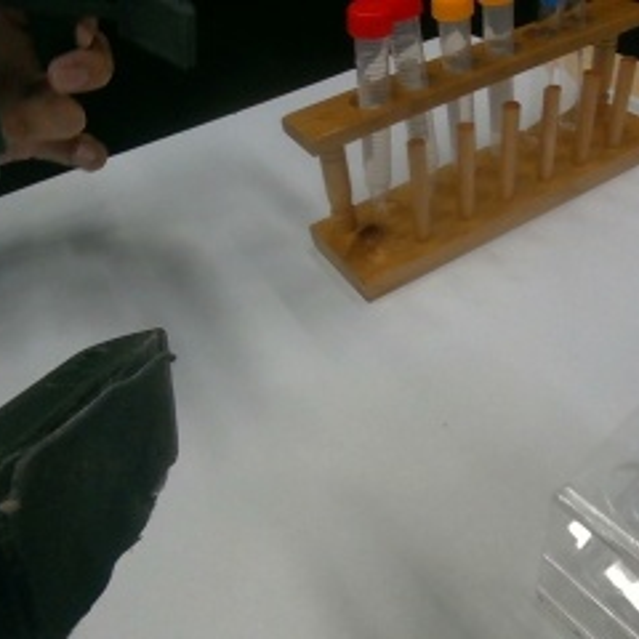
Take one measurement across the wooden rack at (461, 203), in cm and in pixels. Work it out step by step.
Real size ≈ 19.4 cm
Edges: (330, 206), (630, 95)
Size in pixels = √((630 − 330)² + (206 − 95)²) = 320 px
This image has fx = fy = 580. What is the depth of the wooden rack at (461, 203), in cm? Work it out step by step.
Distance from the camera = focal length × real size ÷ size in pixels = 580 × 19.4 ÷ 320 = 35.2 cm
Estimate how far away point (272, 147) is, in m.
0.454
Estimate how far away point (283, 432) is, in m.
0.261
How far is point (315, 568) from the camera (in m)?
0.216
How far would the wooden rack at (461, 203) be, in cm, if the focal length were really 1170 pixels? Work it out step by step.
Distance from the camera = focal length × real size ÷ size in pixels = 1170 × 19.4 ÷ 320 = 70.9 cm
